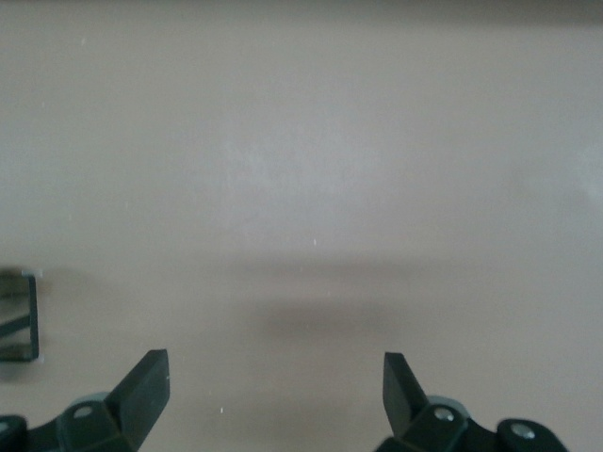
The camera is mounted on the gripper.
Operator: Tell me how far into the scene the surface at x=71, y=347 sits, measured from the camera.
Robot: 557 mm
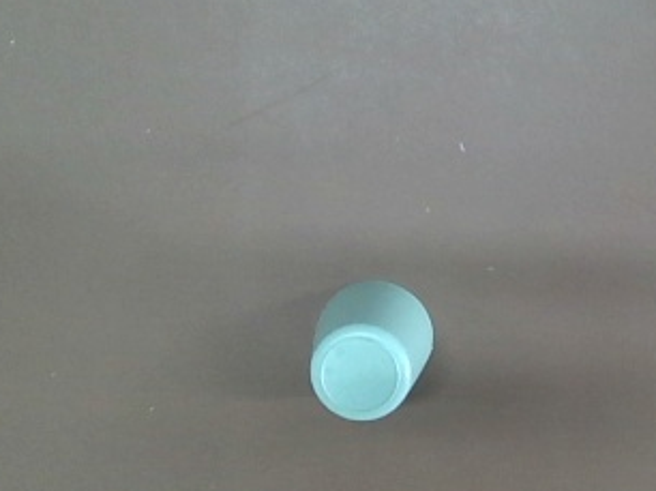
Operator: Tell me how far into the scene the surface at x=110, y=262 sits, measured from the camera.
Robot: 564 mm
